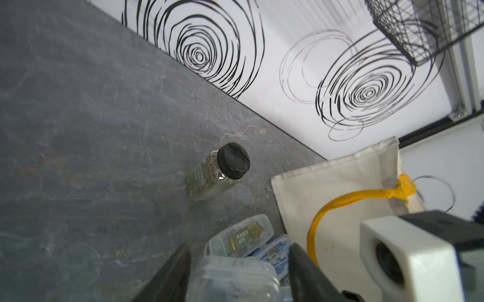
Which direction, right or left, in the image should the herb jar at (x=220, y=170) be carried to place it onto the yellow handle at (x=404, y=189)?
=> Right
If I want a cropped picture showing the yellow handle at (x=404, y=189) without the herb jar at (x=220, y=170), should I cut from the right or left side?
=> Left
